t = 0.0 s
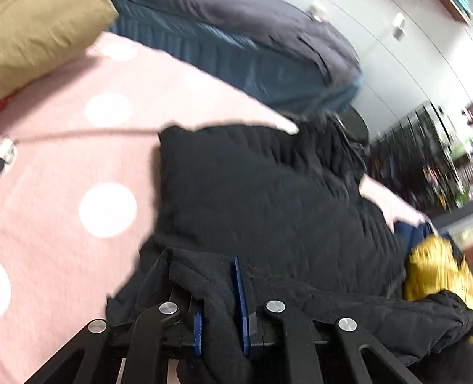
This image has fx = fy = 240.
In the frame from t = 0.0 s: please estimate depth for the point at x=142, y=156 Around 257 mm.
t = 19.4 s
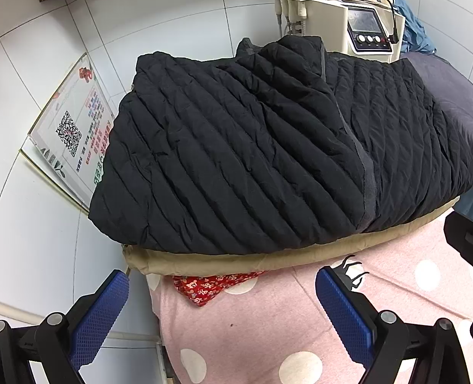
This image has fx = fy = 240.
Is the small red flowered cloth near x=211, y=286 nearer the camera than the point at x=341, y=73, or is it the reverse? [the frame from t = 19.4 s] Closer: the point at x=341, y=73
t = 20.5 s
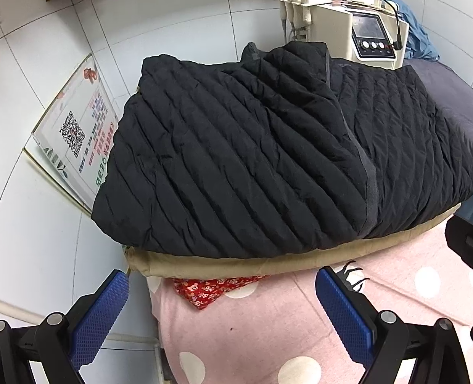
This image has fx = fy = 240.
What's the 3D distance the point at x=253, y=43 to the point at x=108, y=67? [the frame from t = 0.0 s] My estimate is 607 mm.
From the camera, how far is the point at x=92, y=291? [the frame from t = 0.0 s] Roughly 176 mm.
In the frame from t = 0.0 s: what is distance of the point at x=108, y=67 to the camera 292 mm, roughly.
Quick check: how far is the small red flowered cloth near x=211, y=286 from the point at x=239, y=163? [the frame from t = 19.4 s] About 192 mm.
